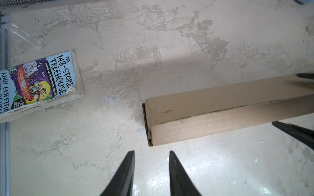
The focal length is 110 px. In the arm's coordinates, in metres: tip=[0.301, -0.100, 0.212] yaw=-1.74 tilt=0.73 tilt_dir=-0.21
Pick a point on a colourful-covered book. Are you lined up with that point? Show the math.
Colourful-covered book: at (39, 81)
Spot straight below the gripper: (146, 137)
Error right in the picture: about -0.274 m
Error up in the picture: about 0.130 m
Picture right, in the arm's axes = (cos(yaw), sin(yaw)) = (cos(-1.74), sin(-1.74)) = (-0.168, -0.986)
Picture up, in the arm's axes = (-sin(yaw), cos(yaw)) = (0.986, -0.168)
Move = error right * picture right + error up * picture up = -0.274 * (-0.168, -0.986) + 0.130 * (0.986, -0.168) = (0.174, 0.248) m
New position = tip + move = (0.301, -0.100) + (0.174, 0.248) = (0.475, 0.148) m
Distance to move = sqrt(0.174^2 + 0.248^2) = 0.303 m
Lined up (within 0.02 m)? 0.303 >= 0.02, so no
